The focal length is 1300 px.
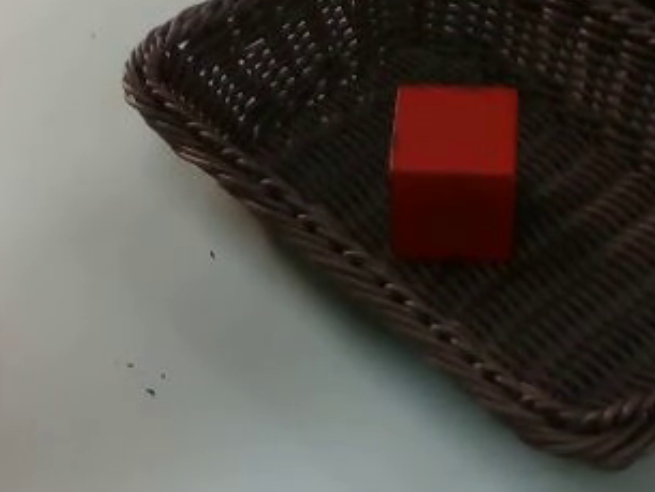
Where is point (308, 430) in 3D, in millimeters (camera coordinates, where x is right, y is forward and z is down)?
(-7, 488, 69)

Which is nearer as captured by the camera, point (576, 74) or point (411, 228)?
point (411, 228)

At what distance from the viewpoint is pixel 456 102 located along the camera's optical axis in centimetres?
51.9

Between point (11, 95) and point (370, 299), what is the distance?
0.269 meters

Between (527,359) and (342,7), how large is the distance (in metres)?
0.206

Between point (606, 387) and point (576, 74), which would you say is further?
point (576, 74)

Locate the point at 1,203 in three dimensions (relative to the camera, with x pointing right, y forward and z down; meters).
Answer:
(-0.145, 0.594, -0.019)

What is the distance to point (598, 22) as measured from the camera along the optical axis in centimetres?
56.4

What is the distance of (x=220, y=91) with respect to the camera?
0.583 meters

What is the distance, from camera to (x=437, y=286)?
52.0 centimetres

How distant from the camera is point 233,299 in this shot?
54.0 centimetres

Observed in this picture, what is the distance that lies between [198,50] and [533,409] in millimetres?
243

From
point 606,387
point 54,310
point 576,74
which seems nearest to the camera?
point 606,387

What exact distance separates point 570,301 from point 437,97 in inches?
3.79

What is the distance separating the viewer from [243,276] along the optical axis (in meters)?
0.550

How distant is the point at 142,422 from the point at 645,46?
257 millimetres

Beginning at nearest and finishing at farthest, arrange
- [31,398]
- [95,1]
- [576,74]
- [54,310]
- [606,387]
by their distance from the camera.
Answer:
[606,387]
[31,398]
[54,310]
[576,74]
[95,1]

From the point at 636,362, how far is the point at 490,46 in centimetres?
19.2

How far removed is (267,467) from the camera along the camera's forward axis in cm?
47.8

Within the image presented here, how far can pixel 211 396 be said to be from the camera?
0.505 m

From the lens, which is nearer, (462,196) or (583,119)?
(462,196)

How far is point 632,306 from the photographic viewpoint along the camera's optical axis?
1.655ft

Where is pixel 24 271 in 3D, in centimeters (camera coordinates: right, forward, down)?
(-12.8, 56.1, 1.1)
